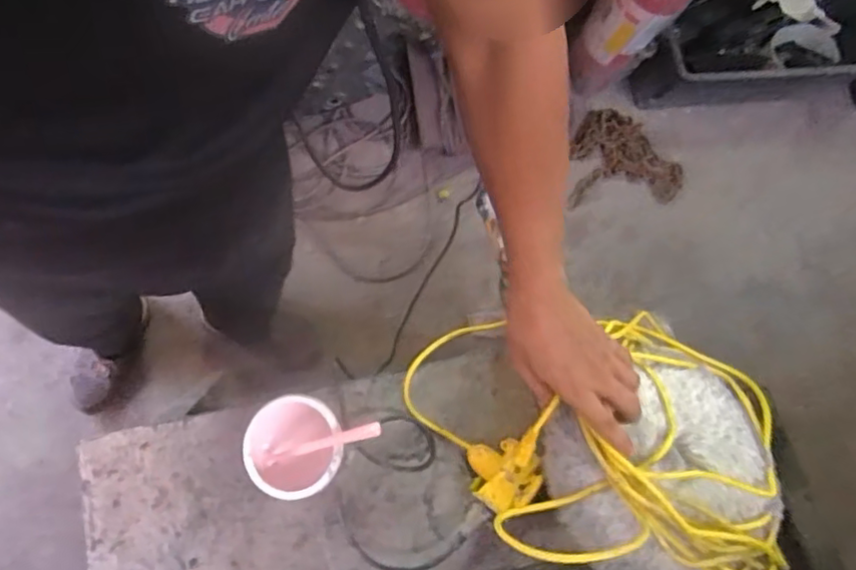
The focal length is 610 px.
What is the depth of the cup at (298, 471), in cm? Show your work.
Opposite edges: (292, 394), (292, 501)
Actual span ~ 11.8 cm
Apparent span = 501 - 394 = 107 px
Distance = focal length * actual span / apparent span = 610 * 11.8 / 107 = 67.3 cm
